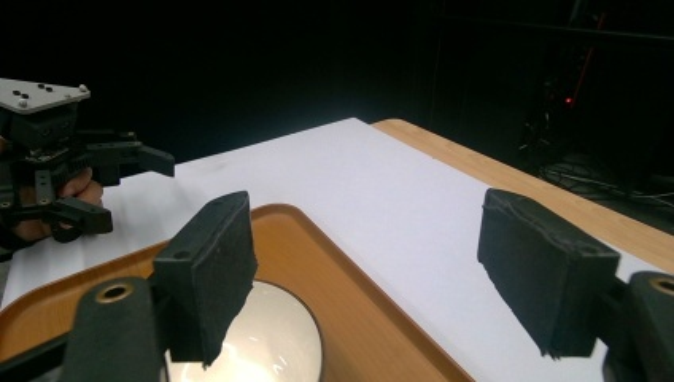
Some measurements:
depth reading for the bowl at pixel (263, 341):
214 millimeters.
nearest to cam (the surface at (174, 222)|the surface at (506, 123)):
The surface at (174, 222).
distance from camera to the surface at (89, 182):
350 millimeters.
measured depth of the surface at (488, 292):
293 millimeters.
